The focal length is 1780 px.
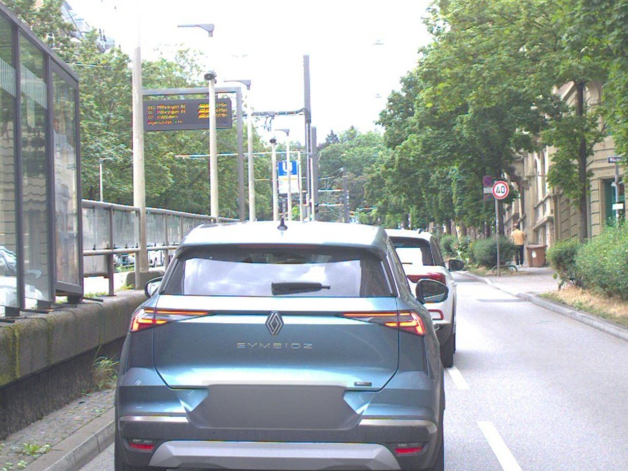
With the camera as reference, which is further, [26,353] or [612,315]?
[612,315]

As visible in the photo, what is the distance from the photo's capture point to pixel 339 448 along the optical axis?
8.52 meters

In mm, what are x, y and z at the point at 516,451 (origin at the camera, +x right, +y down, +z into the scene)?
(1415, 1501, 12501)

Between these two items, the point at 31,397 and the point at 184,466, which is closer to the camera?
the point at 184,466

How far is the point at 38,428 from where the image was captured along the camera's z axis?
1193 cm

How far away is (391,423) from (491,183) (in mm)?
61226

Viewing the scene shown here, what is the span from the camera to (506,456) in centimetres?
1206

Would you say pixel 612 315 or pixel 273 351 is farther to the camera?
pixel 612 315

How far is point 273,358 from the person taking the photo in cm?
857

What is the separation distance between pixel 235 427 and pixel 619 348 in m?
15.9

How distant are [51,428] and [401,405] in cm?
434

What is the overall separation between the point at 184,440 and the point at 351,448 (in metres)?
0.80

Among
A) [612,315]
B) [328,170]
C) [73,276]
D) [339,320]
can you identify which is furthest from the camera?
[328,170]

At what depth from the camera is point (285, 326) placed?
8.52 metres

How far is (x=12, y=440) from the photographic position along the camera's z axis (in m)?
11.2

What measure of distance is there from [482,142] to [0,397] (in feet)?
174

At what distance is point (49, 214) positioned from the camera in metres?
13.4

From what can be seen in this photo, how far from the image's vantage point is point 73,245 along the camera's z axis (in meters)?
14.1

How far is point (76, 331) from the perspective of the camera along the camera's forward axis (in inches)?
520

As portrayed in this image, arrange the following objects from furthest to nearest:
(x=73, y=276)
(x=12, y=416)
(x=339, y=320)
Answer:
1. (x=73, y=276)
2. (x=12, y=416)
3. (x=339, y=320)

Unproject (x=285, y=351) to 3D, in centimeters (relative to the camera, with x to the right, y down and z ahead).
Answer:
(-14, 55, 854)

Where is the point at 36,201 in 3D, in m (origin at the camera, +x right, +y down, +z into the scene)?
(-1.99, -0.24, 12.74)

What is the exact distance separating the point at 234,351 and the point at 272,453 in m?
0.52
